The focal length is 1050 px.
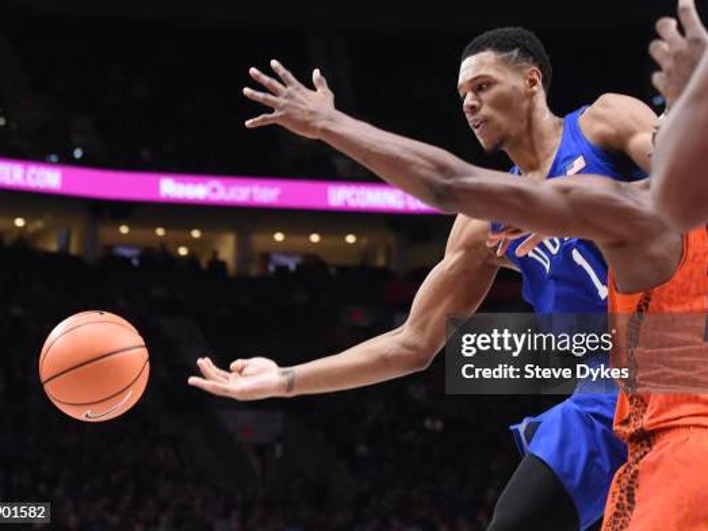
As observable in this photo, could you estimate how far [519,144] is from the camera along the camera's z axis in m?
4.08

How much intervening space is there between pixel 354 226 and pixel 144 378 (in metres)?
19.4

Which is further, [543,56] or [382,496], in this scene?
[382,496]

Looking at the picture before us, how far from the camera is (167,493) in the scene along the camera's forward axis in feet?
48.7

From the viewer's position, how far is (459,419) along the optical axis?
18.7m

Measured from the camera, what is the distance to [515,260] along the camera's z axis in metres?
3.97

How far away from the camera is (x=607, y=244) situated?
240cm

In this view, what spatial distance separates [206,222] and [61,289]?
16.9ft

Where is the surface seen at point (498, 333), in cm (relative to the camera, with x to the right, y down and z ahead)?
(252, 119, 1831)

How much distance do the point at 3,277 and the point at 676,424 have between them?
59.4 feet

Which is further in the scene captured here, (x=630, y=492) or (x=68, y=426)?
(x=68, y=426)

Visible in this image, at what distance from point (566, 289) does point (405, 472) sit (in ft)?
45.0

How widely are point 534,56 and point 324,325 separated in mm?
16820

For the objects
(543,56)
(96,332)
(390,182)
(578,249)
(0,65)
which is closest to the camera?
(390,182)

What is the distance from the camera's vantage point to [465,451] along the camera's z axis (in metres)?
17.9

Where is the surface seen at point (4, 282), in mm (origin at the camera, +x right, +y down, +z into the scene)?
(-6280, 304, 19072)

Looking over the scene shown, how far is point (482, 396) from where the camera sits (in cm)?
1951

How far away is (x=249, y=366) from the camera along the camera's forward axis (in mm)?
3872

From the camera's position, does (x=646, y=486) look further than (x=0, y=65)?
No

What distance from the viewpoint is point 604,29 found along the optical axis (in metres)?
23.4

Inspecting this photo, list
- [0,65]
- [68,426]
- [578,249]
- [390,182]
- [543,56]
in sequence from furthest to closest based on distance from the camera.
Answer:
[0,65] → [68,426] → [543,56] → [578,249] → [390,182]

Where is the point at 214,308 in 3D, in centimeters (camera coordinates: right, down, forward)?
(-272, 83, 2066)

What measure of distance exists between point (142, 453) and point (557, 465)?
43.3 ft
